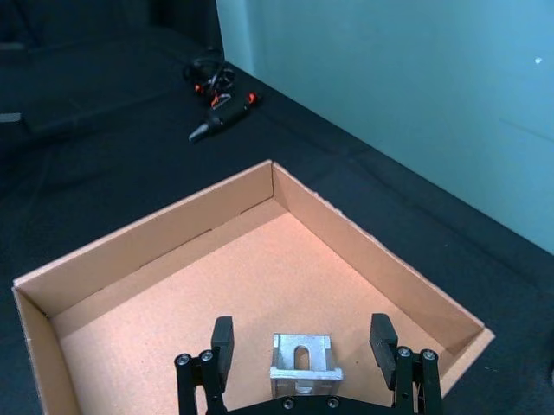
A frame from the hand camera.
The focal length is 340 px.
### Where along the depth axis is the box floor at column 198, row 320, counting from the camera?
Depth: 230 mm.

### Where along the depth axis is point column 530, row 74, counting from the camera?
Depth: 449 mm.

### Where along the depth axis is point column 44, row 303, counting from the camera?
Depth: 222 mm.

